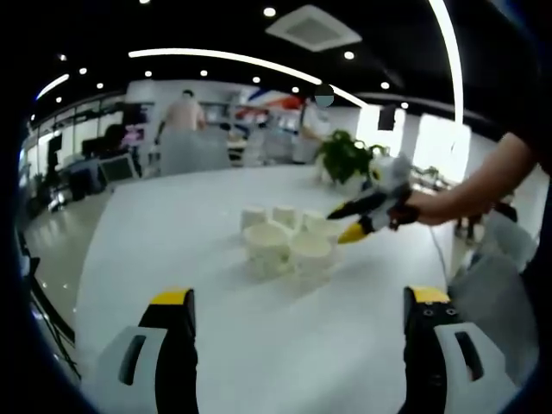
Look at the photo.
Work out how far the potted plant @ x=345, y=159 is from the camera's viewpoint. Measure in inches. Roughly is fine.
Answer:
It's roughly 31 in from the lens.
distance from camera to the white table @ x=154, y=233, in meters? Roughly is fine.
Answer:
The depth is 0.38 m.
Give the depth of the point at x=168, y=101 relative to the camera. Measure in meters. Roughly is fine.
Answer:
Roughly 3.14 m from the viewpoint.
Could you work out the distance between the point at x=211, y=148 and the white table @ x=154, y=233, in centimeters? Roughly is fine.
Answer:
The distance is about 78 cm.
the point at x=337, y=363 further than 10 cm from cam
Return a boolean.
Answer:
True
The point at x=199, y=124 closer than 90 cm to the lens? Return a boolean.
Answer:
False
